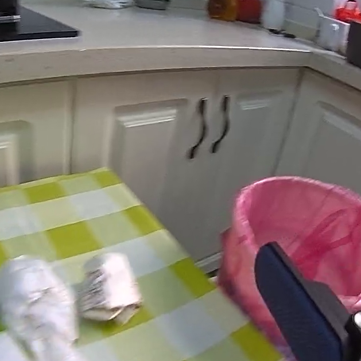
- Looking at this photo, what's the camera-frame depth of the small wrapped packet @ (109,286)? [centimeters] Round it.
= 31
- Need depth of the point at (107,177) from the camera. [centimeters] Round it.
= 55
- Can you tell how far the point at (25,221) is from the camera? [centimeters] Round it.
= 42
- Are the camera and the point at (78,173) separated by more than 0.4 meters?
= yes
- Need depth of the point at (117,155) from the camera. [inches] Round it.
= 24
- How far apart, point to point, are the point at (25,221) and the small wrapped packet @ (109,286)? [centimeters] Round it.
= 18
